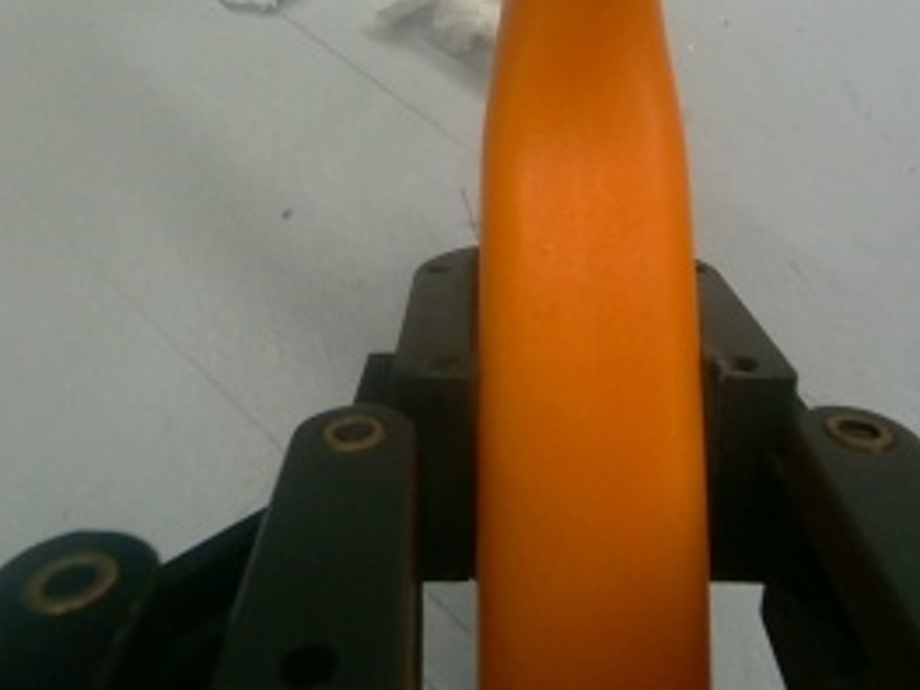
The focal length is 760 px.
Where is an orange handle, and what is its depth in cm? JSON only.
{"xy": [592, 544], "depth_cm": 7.1}
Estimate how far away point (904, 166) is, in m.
0.21
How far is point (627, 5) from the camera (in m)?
0.09
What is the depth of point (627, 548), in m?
0.07
